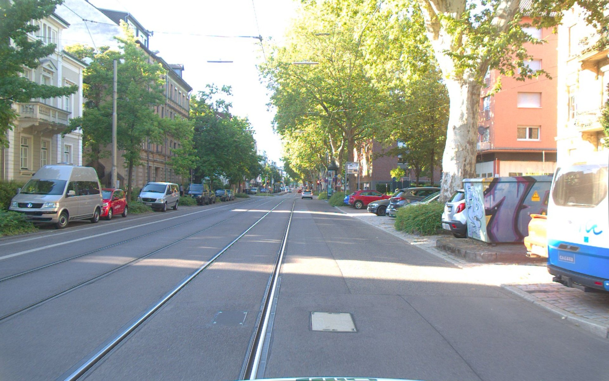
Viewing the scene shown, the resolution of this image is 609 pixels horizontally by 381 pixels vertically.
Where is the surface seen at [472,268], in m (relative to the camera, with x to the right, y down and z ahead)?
(3.42, 1.61, 10.73)

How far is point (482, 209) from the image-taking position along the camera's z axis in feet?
41.1

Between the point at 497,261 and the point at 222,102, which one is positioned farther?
the point at 222,102

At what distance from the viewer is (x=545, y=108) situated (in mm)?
45621

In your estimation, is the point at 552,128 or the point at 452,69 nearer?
the point at 452,69

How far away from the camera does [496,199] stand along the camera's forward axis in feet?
40.1

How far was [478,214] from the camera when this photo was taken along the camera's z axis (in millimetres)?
12798

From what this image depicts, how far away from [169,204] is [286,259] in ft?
85.7

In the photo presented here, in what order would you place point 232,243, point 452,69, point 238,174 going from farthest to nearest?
point 238,174 → point 452,69 → point 232,243

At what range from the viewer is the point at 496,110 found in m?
45.4

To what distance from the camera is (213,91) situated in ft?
205

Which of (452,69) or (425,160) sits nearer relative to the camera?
(452,69)

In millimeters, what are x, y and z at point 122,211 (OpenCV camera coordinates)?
(-9904, 1224, 27171)

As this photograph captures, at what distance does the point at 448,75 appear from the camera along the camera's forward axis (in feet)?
63.1

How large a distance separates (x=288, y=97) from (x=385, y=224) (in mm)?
28543

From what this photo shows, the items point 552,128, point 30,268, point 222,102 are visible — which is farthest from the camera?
point 222,102

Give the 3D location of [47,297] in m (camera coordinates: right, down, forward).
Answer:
(-3.68, 1.47, 7.20)

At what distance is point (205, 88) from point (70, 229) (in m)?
44.6

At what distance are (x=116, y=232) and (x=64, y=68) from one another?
856 inches

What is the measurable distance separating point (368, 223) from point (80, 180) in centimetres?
1345

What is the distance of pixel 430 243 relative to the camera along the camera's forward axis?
15.3 meters

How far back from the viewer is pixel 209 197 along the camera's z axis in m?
52.4

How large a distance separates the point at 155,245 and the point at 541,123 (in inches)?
1618
